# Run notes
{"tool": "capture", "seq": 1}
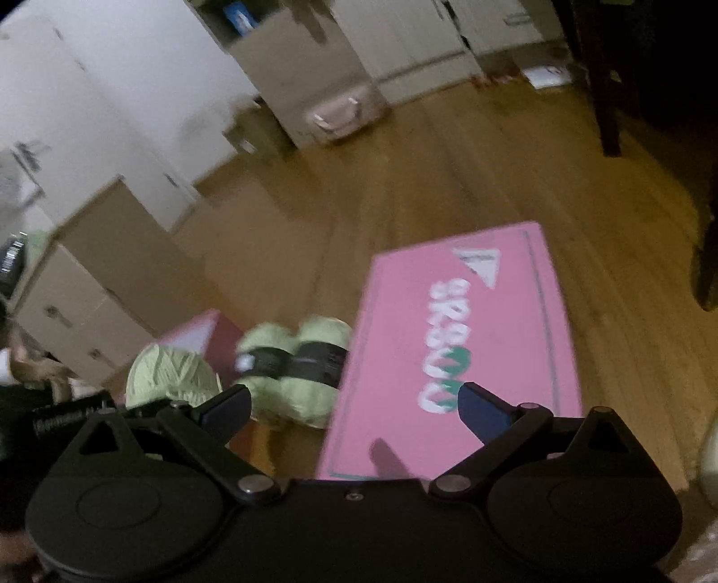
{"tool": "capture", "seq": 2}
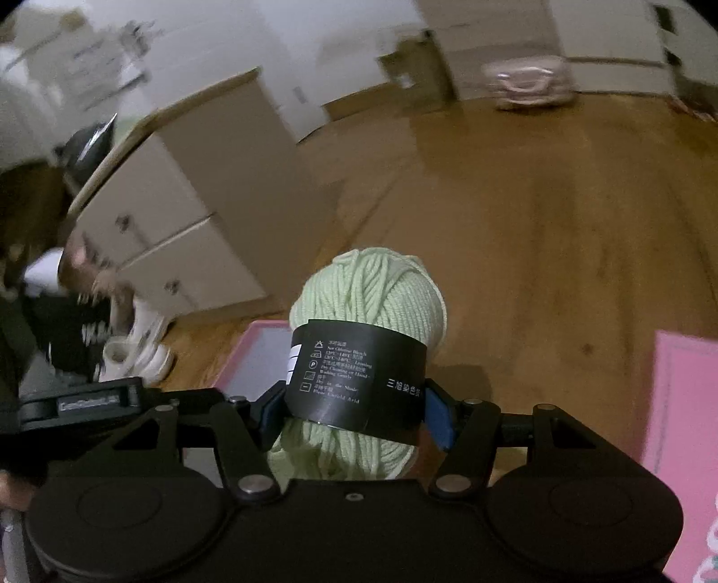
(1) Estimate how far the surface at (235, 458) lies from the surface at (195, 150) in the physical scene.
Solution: About 434 millimeters
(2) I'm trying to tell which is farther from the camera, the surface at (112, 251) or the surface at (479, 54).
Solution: The surface at (479, 54)
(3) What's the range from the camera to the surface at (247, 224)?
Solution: About 461 millimeters
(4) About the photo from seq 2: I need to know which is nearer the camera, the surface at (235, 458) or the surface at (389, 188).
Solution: The surface at (235, 458)
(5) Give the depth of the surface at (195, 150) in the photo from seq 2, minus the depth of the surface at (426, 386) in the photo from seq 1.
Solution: 123 millimeters
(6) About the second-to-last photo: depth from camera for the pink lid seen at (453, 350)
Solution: About 257 millimeters
